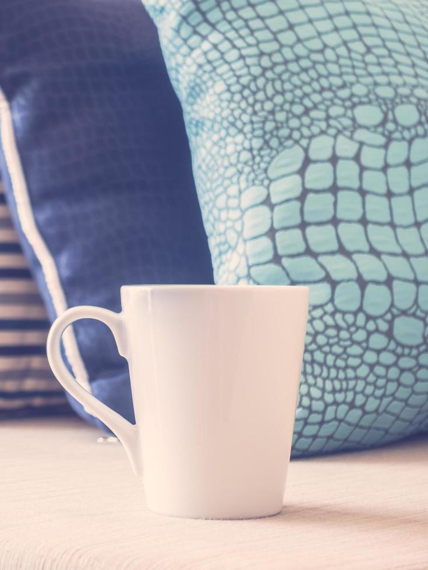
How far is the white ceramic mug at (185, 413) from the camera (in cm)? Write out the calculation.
Edges: (46, 353), (303, 353)
True span ≈ 11.4 cm
Span in pixels = 303 − 46 = 257 px
Focal length ≈ 2160 px
Distance = focal length × true span ÷ span in pixels = 2160 × 11.4 ÷ 257 = 95.8 cm
